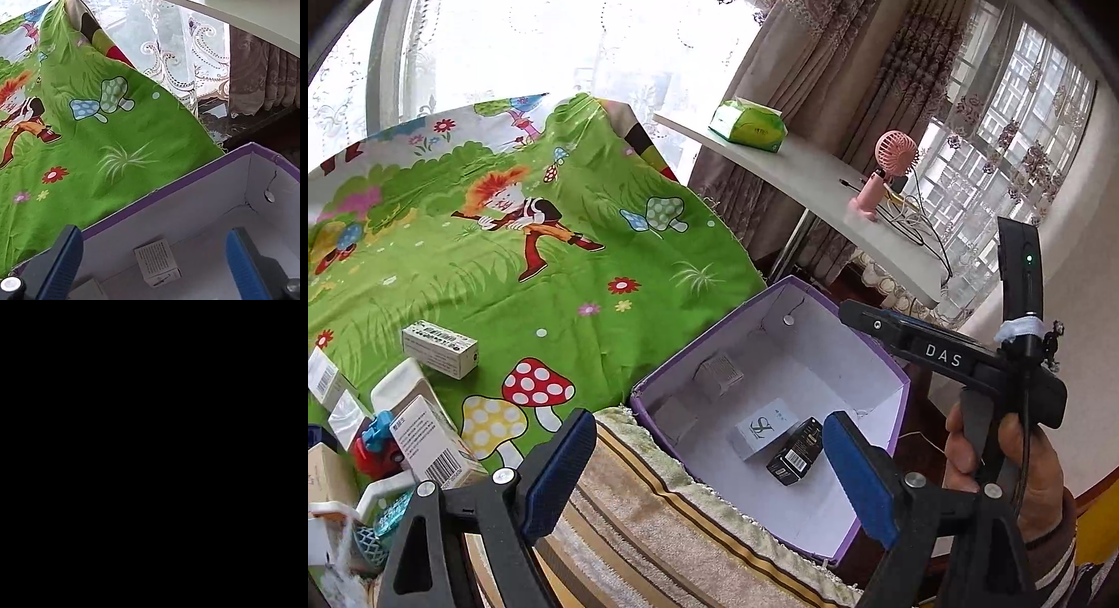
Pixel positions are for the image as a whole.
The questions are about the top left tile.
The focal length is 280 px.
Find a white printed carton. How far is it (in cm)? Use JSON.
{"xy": [158, 262], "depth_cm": 29.5}
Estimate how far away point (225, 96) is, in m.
1.068
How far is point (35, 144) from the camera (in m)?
0.383
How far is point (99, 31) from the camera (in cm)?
38.3
